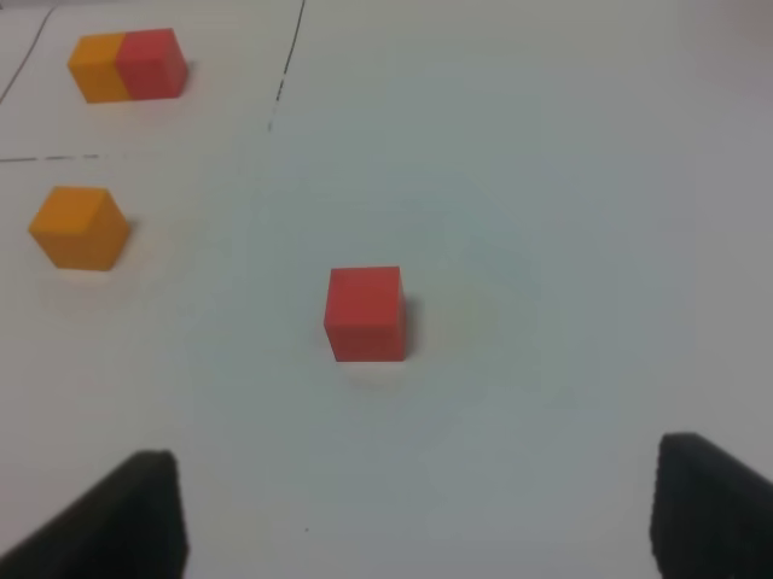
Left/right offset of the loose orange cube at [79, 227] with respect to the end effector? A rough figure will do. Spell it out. twenty centimetres to the left
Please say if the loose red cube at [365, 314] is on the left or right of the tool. left
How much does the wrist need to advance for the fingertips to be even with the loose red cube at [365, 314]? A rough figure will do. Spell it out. twenty-six centimetres
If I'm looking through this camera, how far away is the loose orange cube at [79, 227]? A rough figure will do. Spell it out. forty-seven centimetres
